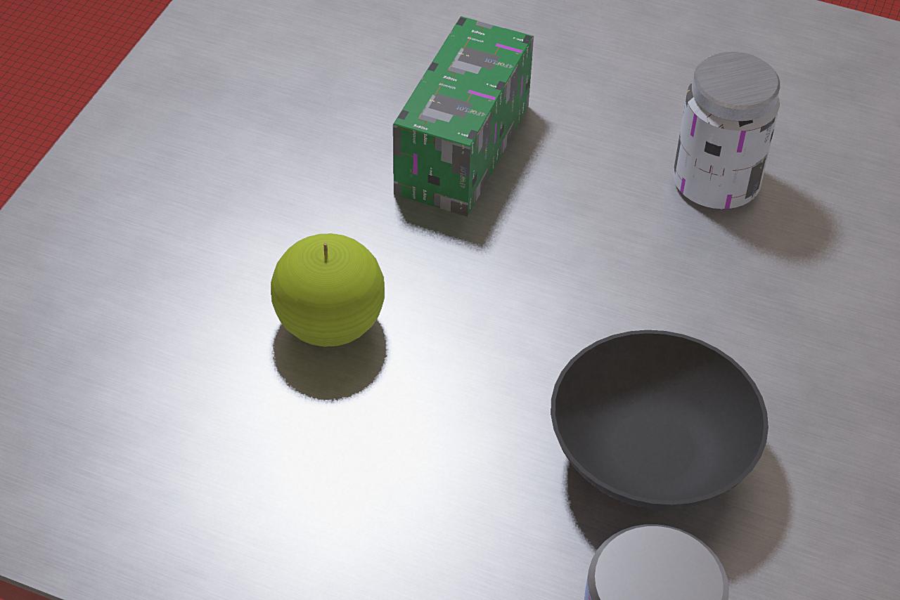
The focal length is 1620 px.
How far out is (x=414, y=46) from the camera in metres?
1.34

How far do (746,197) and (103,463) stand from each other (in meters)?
0.51

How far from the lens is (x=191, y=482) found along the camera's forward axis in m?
1.05

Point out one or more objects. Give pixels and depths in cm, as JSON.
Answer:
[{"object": "bowl", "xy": [659, 419], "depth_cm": 108.8}]

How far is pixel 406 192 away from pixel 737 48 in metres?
0.33

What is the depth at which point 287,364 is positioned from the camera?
111.7cm

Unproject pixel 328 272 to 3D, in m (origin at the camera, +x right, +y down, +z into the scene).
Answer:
(-0.081, -0.018, 1.079)

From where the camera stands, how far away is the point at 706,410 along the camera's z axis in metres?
1.08

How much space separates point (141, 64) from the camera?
1318 millimetres

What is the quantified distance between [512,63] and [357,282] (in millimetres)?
239

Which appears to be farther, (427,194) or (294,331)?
(427,194)

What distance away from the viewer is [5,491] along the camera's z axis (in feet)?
3.42

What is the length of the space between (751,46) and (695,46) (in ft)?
0.16

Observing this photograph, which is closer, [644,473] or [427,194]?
[644,473]

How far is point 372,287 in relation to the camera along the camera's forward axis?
109.2 cm

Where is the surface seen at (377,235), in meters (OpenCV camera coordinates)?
(-0.053, -0.048, 1.198)

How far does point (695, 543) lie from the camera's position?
98.8 centimetres

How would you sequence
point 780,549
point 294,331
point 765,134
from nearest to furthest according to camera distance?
point 780,549 → point 294,331 → point 765,134
